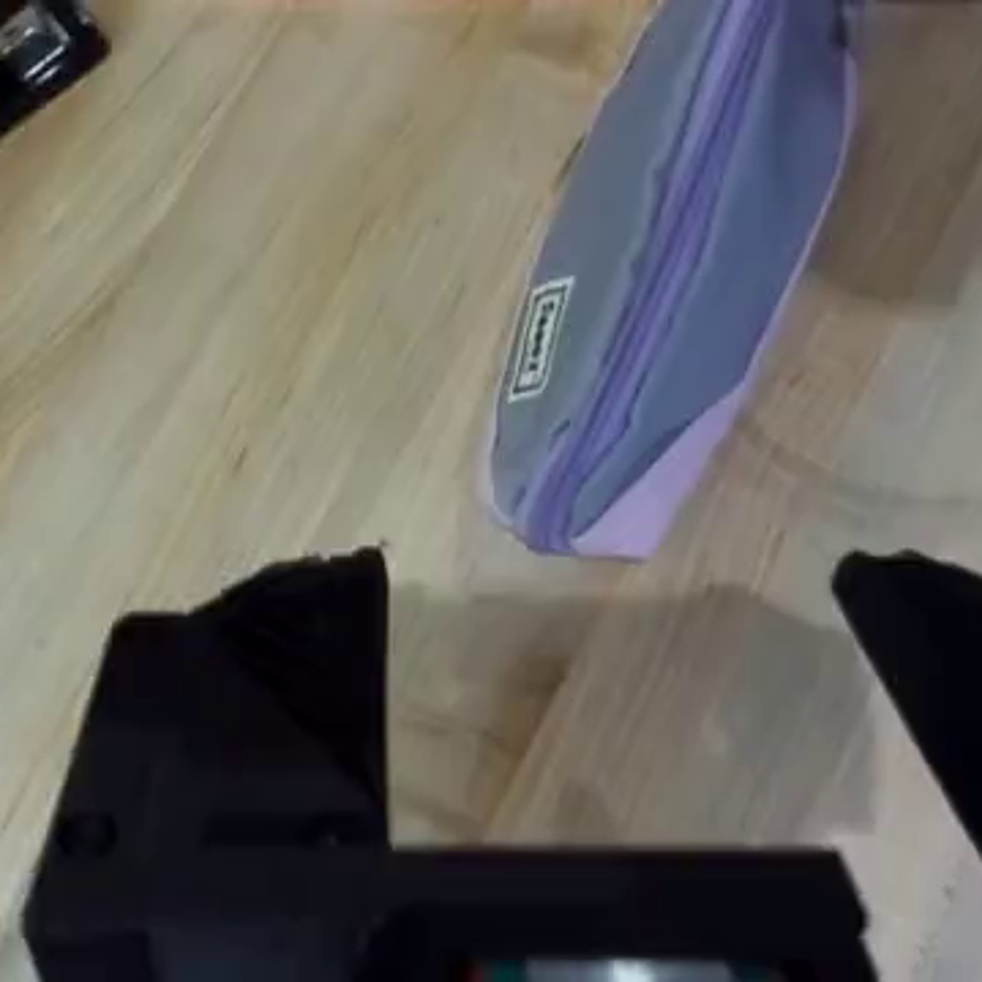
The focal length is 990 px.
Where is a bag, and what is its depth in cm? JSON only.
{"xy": [707, 165], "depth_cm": 27.8}
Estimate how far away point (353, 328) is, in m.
0.39
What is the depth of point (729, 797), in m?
0.34
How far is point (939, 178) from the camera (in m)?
0.37
